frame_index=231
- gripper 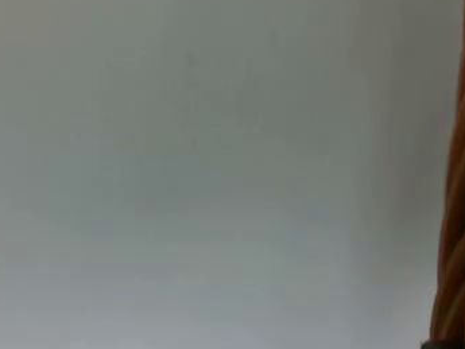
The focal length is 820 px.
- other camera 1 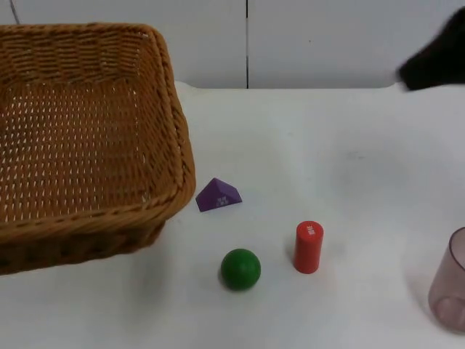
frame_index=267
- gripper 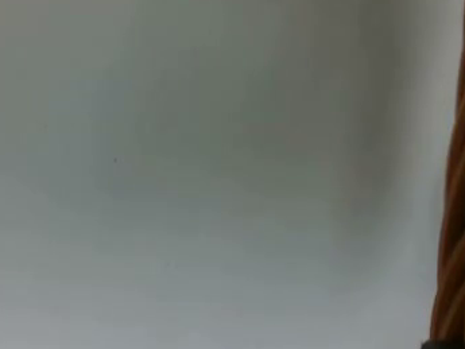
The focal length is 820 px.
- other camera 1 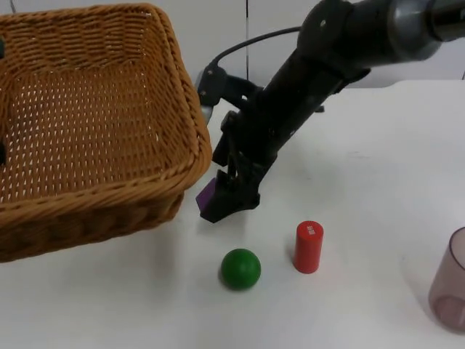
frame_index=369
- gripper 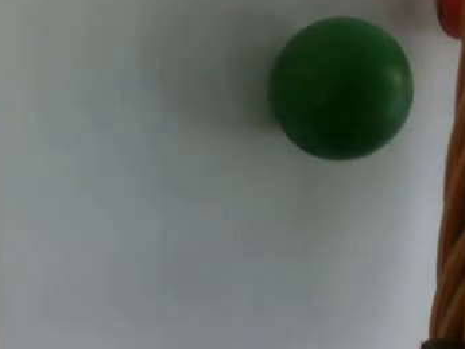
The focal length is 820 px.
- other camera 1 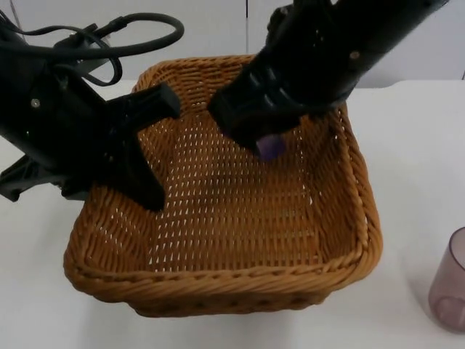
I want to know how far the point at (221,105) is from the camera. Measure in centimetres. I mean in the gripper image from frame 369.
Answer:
27.0
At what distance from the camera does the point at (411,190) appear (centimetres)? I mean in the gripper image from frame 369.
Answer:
32.5
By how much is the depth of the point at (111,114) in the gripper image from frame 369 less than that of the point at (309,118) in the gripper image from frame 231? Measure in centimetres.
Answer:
6.1
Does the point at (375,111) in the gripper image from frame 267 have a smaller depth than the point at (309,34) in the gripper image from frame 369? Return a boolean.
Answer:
false
